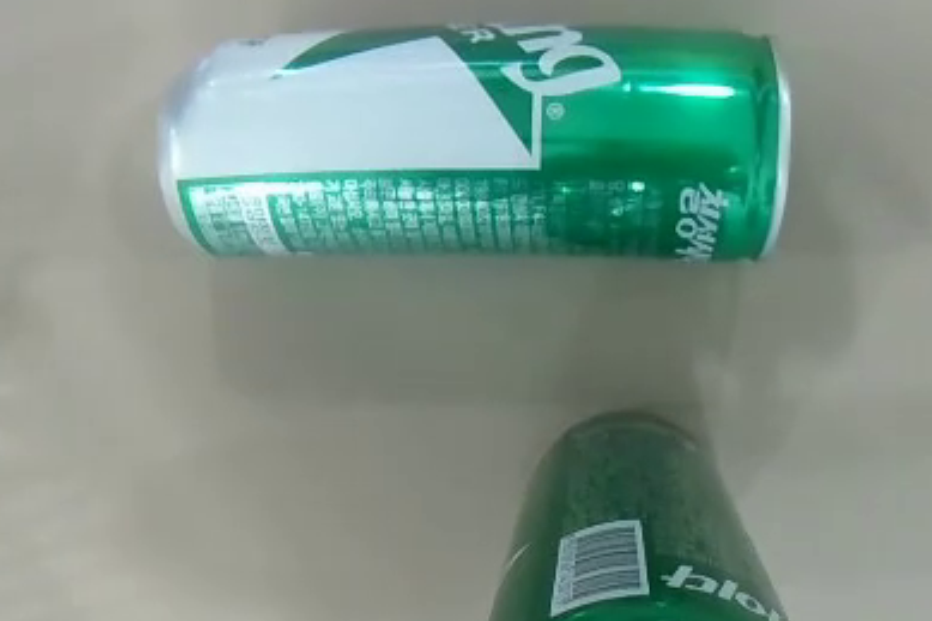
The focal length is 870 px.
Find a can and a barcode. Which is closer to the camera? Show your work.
Can: at (427, 140), depth ≈ 16.7 cm
Barcode: at (602, 562), depth ≈ 12.3 cm
Depths: 12.3 < 16.7
Answer: barcode
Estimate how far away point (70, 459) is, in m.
0.229
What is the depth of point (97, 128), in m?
0.208
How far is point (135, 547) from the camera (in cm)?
23.5
